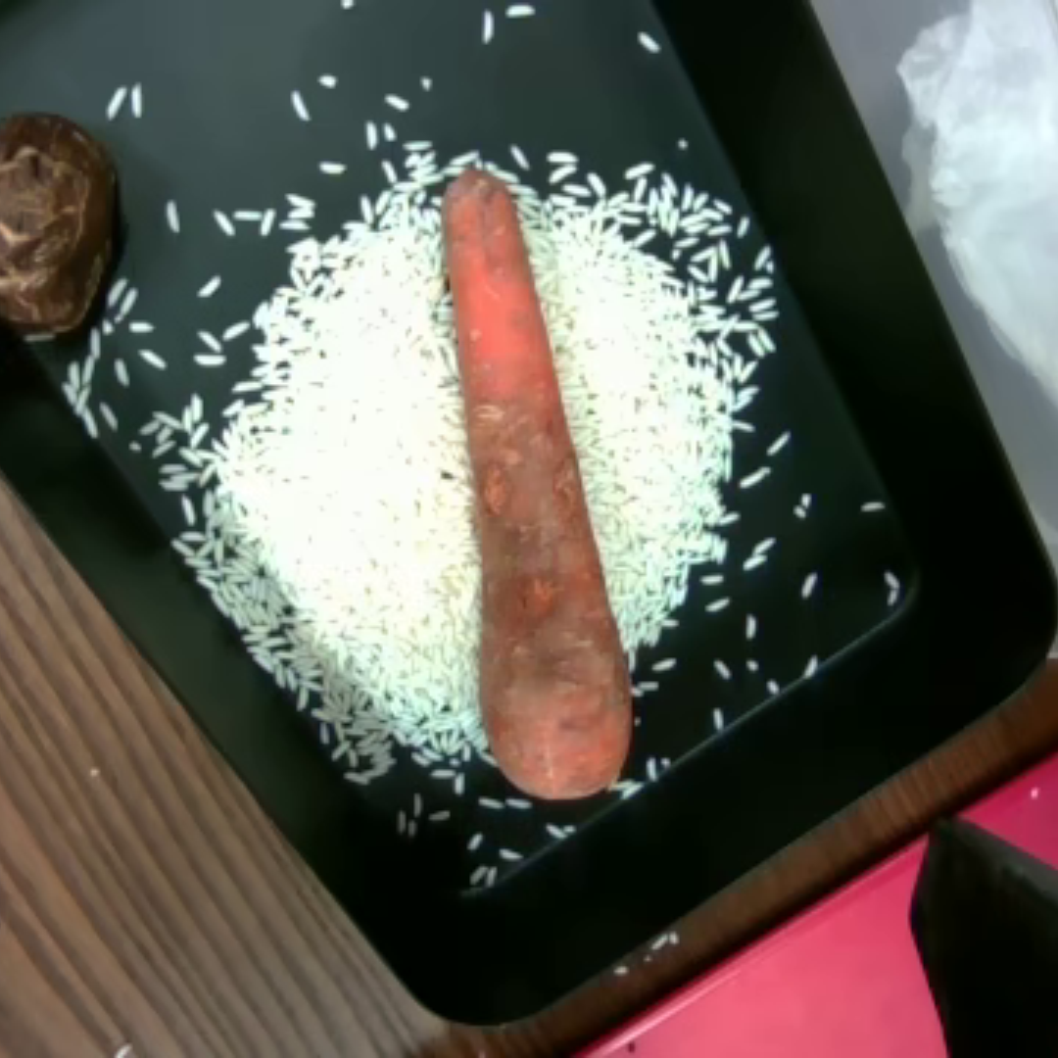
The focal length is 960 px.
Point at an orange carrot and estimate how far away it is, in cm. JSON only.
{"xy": [553, 665], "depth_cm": 21.8}
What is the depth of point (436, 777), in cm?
25.7
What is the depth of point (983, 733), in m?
0.288
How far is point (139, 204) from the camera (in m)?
0.213
